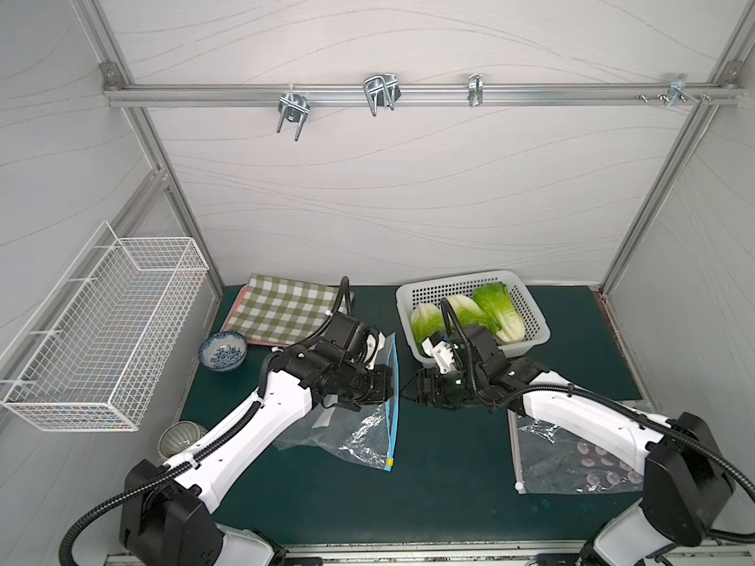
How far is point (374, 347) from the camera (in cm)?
66.2
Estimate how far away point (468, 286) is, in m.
1.14
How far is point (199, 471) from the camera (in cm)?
43.5
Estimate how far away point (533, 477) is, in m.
0.88
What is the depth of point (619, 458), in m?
0.50
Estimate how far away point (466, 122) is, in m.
0.89
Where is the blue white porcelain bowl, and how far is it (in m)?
(224, 351), 1.071 m
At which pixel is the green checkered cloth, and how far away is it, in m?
(274, 310), 1.176 m
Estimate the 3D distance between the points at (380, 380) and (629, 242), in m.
0.85
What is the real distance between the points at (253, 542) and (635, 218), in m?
1.14
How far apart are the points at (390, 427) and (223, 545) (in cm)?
36.8
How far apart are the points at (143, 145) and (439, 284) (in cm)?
76.1
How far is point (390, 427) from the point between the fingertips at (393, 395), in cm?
6.3
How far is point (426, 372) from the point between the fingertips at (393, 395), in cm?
10.0
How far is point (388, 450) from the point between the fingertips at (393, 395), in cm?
10.3
